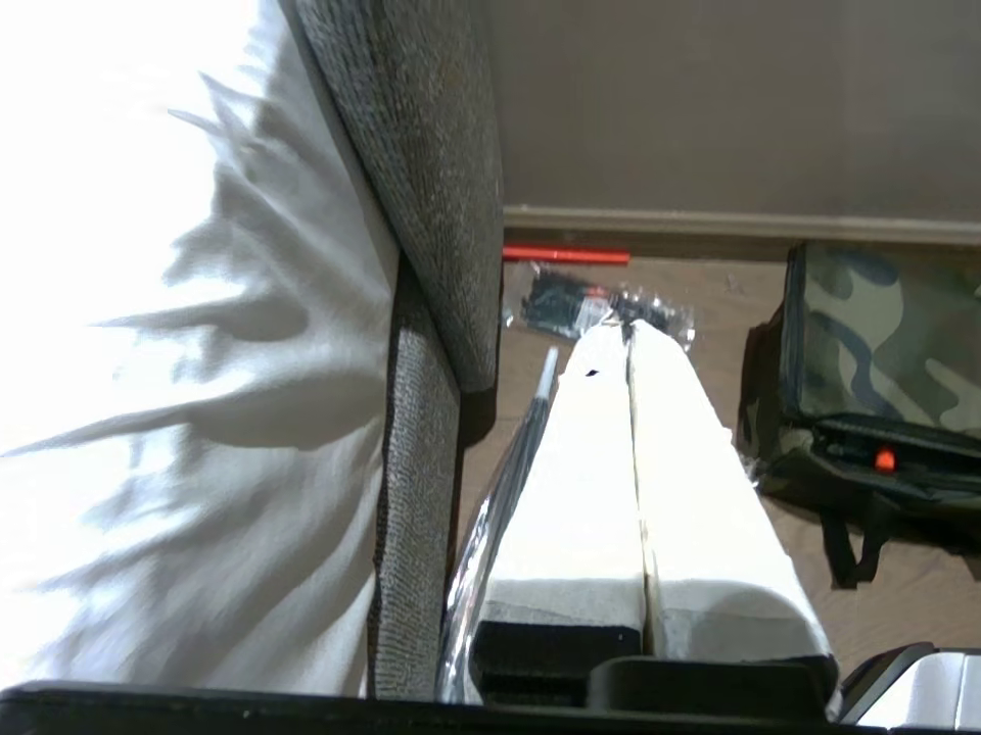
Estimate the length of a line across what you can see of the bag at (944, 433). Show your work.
Actual span ≈ 29.0 cm
Edge pixels: (930, 541), (966, 271)
Span in pixels = √((966 - 930)² + (541 - 271)²) = 272 px
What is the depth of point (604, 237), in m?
0.84
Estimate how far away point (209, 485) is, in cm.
21.5
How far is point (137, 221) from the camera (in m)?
0.20
